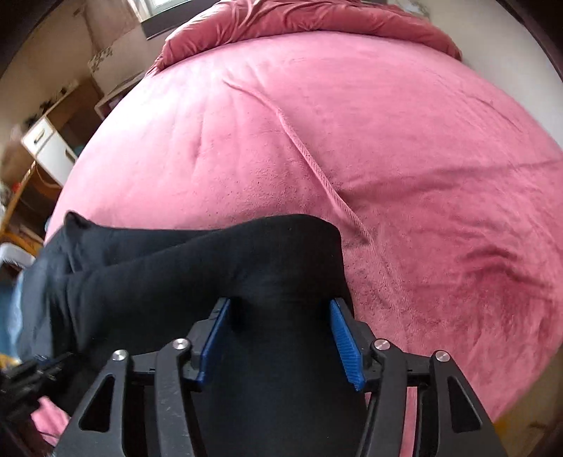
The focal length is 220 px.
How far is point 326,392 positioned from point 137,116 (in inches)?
21.82

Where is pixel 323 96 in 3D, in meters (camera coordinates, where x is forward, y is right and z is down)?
(0.241, 0.057, -0.202)

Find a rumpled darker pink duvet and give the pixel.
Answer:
(316, 17)

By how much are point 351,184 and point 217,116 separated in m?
0.207

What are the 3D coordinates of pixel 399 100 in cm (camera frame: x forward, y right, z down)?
(23.1, 17.5, -21.4)

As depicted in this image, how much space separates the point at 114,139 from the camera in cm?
31.0

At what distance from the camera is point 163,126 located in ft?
0.882

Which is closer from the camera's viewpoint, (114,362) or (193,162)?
(114,362)

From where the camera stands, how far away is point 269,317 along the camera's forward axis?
10.9 cm

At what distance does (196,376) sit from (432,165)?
24.7 centimetres

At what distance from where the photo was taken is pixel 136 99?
17.00 inches

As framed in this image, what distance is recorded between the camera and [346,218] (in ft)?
0.507

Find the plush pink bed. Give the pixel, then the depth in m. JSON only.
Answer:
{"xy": [404, 148], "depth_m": 0.182}

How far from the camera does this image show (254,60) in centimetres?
37.5

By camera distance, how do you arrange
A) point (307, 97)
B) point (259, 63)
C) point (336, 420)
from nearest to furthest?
point (336, 420)
point (307, 97)
point (259, 63)

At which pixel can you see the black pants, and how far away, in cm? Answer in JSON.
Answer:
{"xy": [197, 266], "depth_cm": 11.7}

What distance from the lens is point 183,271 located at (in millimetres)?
117

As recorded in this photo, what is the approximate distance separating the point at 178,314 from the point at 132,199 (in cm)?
16.5

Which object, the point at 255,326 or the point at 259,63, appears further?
the point at 259,63

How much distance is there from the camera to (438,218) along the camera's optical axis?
145 millimetres
